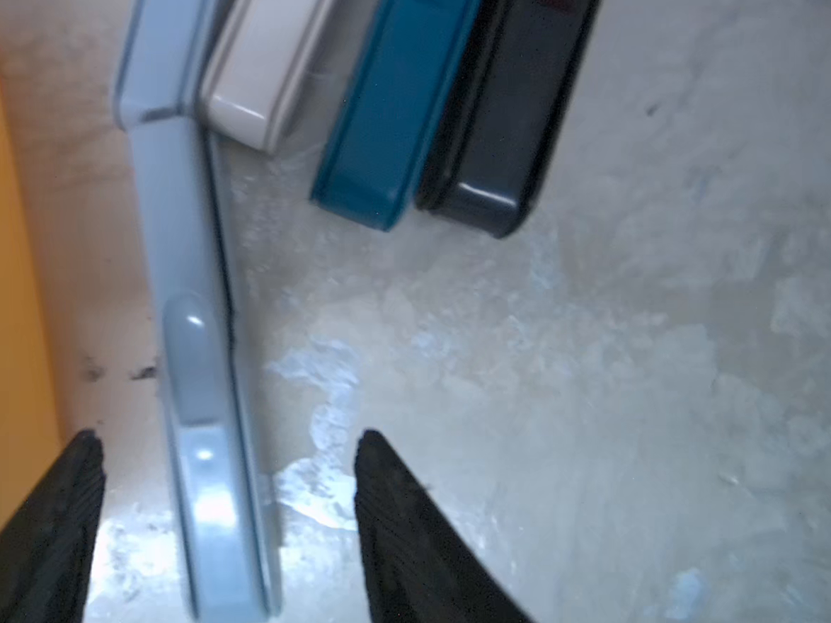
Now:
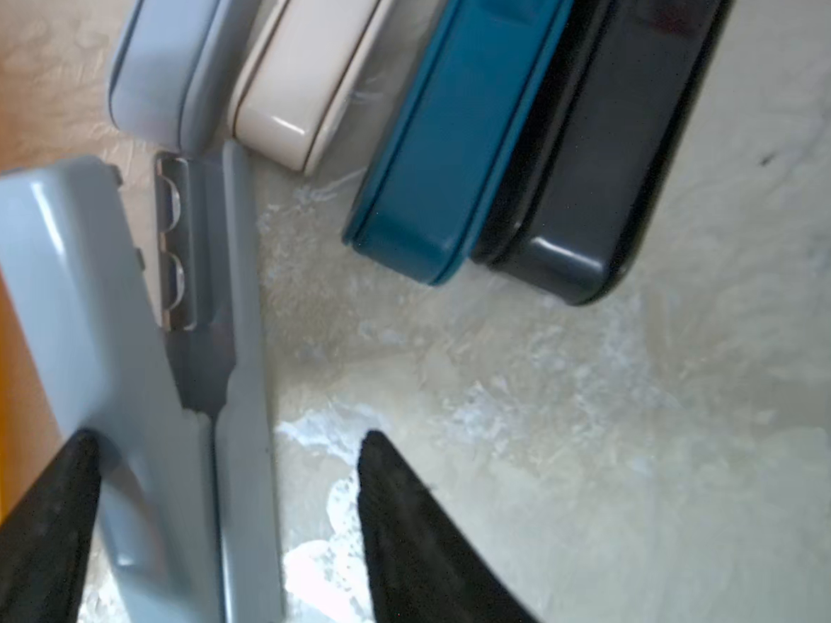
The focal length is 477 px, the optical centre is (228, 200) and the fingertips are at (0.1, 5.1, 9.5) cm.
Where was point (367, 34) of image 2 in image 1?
[313, 28]
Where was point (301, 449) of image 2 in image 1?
[285, 382]
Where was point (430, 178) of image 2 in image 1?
[375, 141]
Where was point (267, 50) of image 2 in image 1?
[230, 48]
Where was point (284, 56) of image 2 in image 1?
[243, 53]
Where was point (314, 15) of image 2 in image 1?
[266, 16]
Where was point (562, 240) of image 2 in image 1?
[481, 183]
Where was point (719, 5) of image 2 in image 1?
out of view
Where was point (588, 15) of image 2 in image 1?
out of view
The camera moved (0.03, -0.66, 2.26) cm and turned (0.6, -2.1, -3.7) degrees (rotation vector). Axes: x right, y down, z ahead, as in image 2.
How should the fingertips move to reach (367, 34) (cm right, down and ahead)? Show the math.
Match in image 1: (313, 28)
Lens distortion: small, but non-square pixels can throw off triangulation
Depth ≈ 11.8 cm
Right of the camera ≈ 3.4 cm
Down from the camera ≈ -3.8 cm
Offset = (right, down, depth) − fingertips = (3.4, -3.8, 11.8) − (0.1, 5.1, 9.5) = (3.3, -8.9, 2.3) cm
Between the fingers? no
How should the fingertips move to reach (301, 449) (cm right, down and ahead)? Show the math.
Match in image 1: (285, 382)
Lens distortion: small
With the camera's turn undone = (285, 382) rotated by (-0.6, 2.1, 3.7) degrees = (291, 393)
Disparity in y = 393 − 449 = -56 px
Pixels from centre = 393 − 200 = 193 px
Depth = (focal length × move down − pixels from centre × move ahead) ÷ disparity = (477 × (-0.66) − 193 × 2.26) ÷ (-56) = (-314.82 − 436.18) ÷ (-56) = -751 ÷ (-56) = 13.4 cm
Right of the camera ≈ 2.1 cm
Down from the camera ≈ 6.5 cm
Offset = (right, down, depth) − fingertips = (2.1, 6.5, 13.4) − (0.1, 5.1, 9.5) = (2.0, 1.4, 3.9) cm
Between the fingers? no
